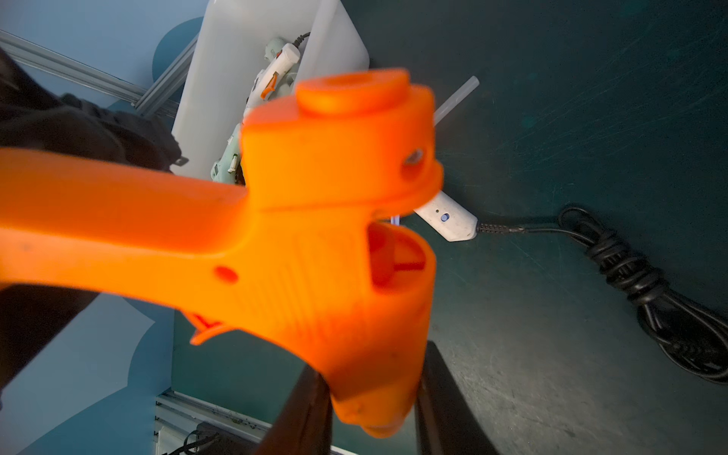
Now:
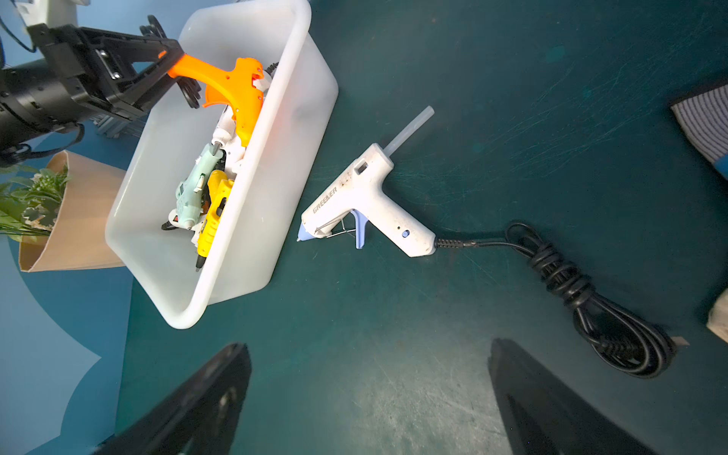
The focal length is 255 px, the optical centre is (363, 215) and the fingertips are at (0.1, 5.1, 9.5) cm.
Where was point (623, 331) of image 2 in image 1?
[702, 333]
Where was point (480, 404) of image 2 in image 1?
[522, 393]
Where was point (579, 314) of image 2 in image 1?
[647, 311]
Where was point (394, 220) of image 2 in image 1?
[432, 203]
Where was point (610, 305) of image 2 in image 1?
[688, 303]
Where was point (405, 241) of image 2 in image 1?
[444, 225]
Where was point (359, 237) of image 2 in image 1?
[394, 219]
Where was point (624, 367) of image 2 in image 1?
[698, 370]
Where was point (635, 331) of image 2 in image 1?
[719, 335]
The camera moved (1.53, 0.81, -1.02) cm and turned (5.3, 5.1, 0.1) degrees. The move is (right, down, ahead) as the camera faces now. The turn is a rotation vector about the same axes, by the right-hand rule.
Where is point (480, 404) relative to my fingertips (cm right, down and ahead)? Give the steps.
In image 1: (522, 393)
Lens distortion: small
Without the rotation = (522, 393) rotated by (-5.3, -5.1, -0.1) degrees = (502, 420)
Shift in x = 502 - 480 = 22 px
Pixels from centre = 502 - 363 = 139 px
Depth = (focal length * move right - pixels from centre * move ahead) / shift = (255 * 1.53 - 139 * (-1.02)) / 22 = (390.15 - (-141.78)) / 22 = 531.93 / 22 = 24.2 cm
Right of the camera: about 11.0 cm
Down from the camera: about 16.8 cm
From the fingertips = (right, down, depth) - fingertips = (11.0, 16.8, 24.2) - (0.1, 5.1, 9.5) = (10.9, 11.7, 14.7) cm
Would closing now pinch that exact spot? no
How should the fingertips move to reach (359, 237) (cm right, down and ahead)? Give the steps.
In image 1: (394, 219)
Lens distortion: small
Without the rotation = (394, 219) rotated by (-5.3, -5.1, -0.1) degrees = (371, 243)
Shift in x = 371 - 359 = 12 px
Pixels from centre = 371 - 363 = 8 px
Depth = (focal length * move right - pixels from centre * move ahead) / shift = (255 * 1.53 - 8 * (-1.02)) / 12 = (390.15 - (-8.16)) / 12 = 398.31 / 12 = 33.2 cm
Right of the camera: about -0.6 cm
Down from the camera: about 2.7 cm
From the fingertips = (right, down, depth) - fingertips = (-0.6, 2.7, 33.2) - (0.1, 5.1, 9.5) = (-0.7, -2.4, 23.7) cm
Would closing now pinch that exact spot? no
